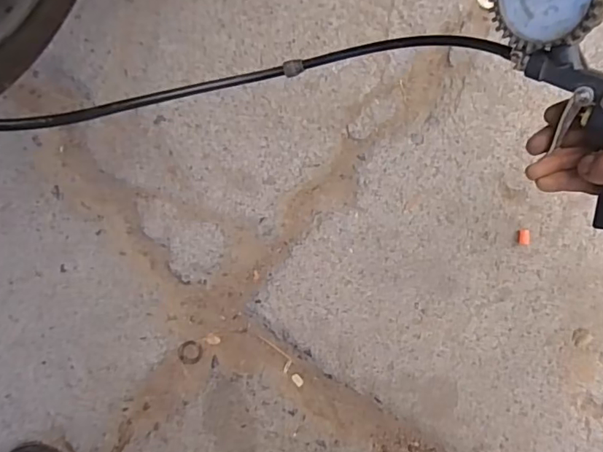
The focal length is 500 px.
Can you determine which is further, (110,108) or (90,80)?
(90,80)

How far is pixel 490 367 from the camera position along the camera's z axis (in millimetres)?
534

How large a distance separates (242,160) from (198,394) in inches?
10.95

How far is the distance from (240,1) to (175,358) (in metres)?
0.41

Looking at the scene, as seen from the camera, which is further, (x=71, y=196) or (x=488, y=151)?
(x=71, y=196)

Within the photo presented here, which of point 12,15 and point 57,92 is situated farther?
point 57,92

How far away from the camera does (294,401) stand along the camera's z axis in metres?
0.58

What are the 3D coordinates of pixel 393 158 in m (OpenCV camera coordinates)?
(0.103, -0.074, 0.544)

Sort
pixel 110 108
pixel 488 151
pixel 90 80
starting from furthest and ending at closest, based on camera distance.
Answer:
pixel 90 80
pixel 488 151
pixel 110 108

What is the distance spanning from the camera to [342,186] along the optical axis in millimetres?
560

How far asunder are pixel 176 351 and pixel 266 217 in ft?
0.63

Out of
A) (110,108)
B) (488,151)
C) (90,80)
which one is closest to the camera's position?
(110,108)

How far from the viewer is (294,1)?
0.56 m

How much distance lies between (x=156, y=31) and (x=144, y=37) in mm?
16

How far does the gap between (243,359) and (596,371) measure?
40.1 centimetres

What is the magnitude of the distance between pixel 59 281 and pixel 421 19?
0.50m

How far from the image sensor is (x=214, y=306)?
0.59m

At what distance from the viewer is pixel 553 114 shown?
355 millimetres

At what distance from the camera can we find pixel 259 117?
567 millimetres

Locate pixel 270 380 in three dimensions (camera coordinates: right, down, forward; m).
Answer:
(-0.034, 0.182, 0.581)

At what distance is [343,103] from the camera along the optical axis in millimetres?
554

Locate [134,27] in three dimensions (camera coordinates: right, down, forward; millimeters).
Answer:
(-180, -218, 589)

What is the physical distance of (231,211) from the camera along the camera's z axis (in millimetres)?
578
